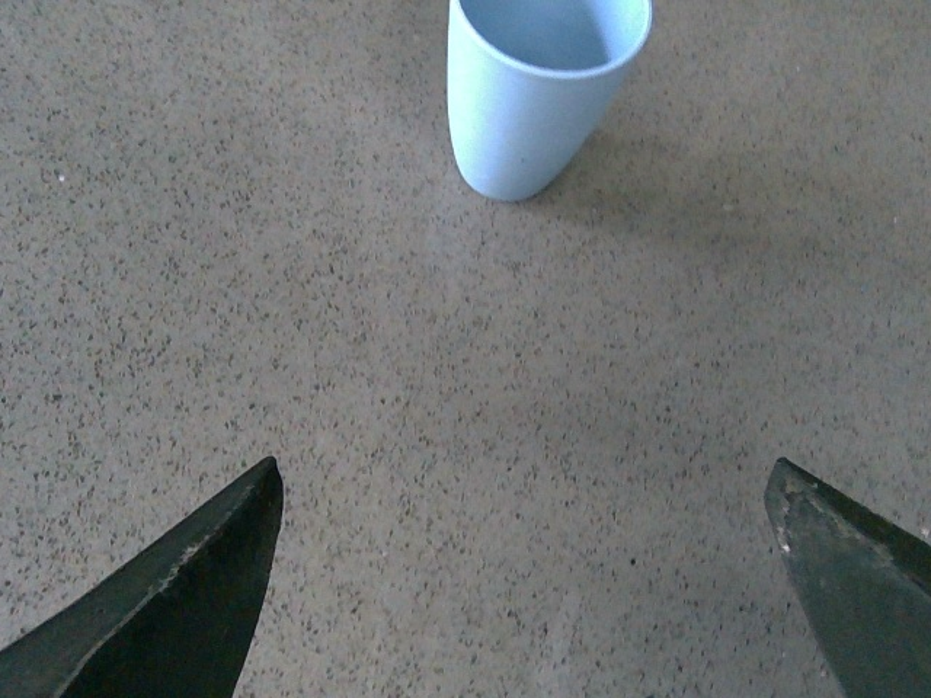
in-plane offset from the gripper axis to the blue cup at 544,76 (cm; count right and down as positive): 2.0, -5.3
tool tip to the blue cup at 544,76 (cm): 16.3
